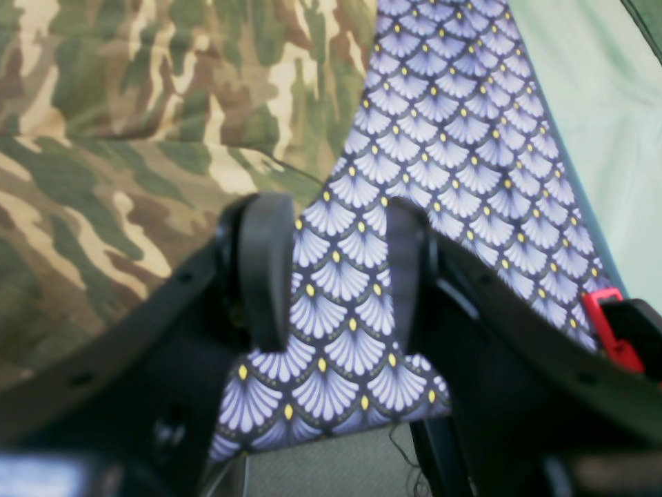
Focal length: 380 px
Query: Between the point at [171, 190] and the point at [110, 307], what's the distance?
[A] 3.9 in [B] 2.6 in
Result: [B] 2.6 in
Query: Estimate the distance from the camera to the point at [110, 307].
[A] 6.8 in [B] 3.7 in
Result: [A] 6.8 in
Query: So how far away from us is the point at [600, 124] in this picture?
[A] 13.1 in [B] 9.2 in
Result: [A] 13.1 in
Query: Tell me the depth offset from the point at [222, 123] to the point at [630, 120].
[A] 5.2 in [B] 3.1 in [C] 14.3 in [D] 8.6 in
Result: [A] 5.2 in
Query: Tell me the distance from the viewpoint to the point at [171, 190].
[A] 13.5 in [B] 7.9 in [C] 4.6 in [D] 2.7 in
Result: [B] 7.9 in
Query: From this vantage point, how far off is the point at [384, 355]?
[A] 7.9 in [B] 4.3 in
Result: [A] 7.9 in
